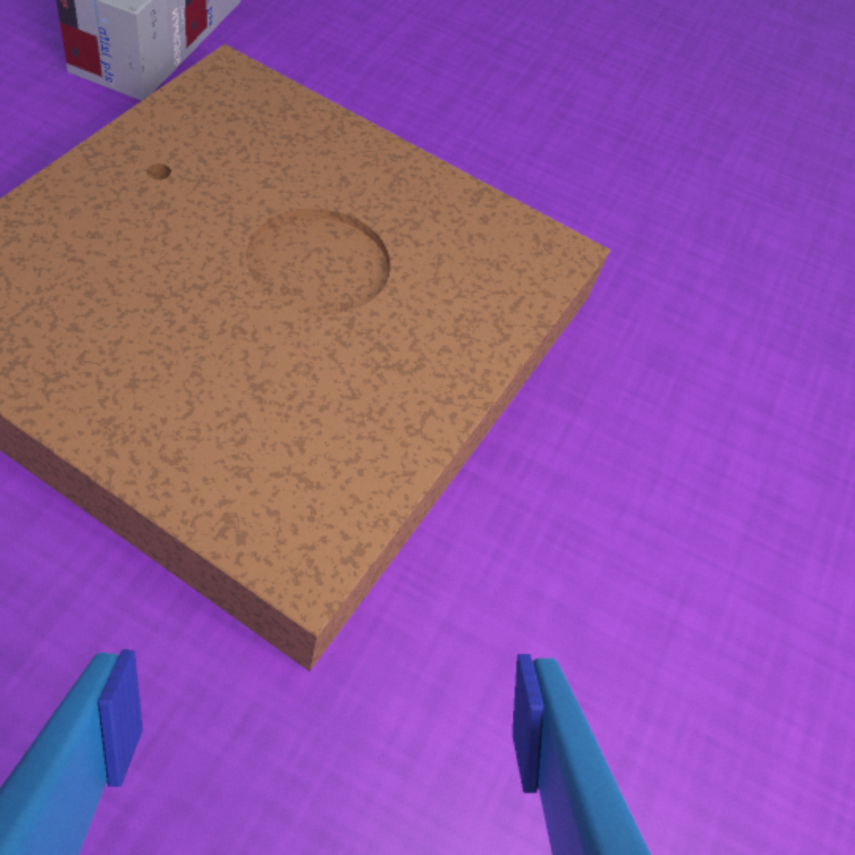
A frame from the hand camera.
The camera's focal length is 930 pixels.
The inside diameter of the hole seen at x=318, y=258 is 5 cm.
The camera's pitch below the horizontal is 54°.
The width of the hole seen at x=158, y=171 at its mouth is 1 cm.
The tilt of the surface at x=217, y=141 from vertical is 90°.
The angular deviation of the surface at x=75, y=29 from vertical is 0°.
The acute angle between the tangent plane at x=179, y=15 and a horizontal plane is 90°.
